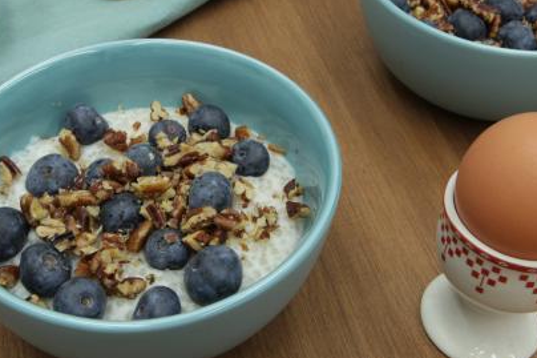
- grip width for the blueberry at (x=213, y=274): 1.9 centimetres
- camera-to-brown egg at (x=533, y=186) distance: 31.9 centimetres
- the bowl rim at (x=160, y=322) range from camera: 31.2 centimetres
